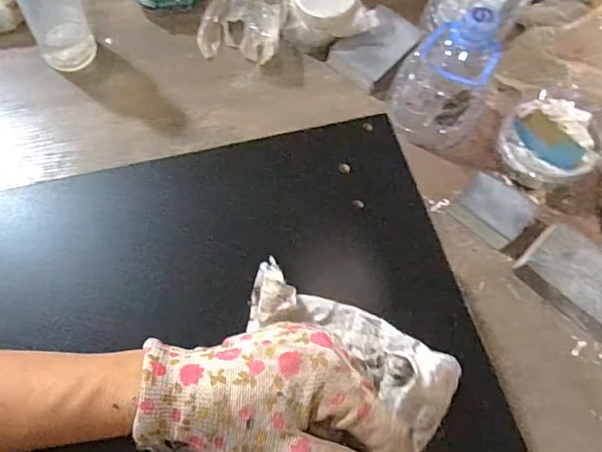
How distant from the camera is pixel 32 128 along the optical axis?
545mm

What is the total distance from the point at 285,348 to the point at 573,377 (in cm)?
39.0

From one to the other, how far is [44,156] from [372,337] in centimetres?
43.6

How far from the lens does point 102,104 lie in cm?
57.1

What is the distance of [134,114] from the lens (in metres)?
0.57

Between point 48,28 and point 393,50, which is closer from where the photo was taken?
point 48,28

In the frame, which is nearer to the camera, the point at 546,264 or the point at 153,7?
the point at 546,264

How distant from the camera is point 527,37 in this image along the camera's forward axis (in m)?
0.65

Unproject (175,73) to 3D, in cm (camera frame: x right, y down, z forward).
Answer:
(-15.9, -18.9, 59.7)

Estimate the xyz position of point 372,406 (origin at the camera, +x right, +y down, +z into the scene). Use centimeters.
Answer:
(3.1, 8.3, 22.7)

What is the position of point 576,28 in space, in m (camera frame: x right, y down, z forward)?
(0.332, -0.242, 0.678)

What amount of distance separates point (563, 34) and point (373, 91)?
0.26m

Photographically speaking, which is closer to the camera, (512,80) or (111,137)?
(111,137)

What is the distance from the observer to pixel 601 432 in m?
0.49

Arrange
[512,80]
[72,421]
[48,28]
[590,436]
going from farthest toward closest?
[512,80] > [48,28] > [590,436] > [72,421]

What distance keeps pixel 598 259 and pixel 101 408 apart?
0.50 metres

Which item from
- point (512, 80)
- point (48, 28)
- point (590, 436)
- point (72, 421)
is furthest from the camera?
point (512, 80)

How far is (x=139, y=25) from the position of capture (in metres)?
0.63

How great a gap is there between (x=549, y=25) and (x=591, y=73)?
0.08m

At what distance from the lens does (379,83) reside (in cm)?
61.1

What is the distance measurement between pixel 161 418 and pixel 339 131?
26.4cm

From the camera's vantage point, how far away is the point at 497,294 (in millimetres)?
534

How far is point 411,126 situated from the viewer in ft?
2.00
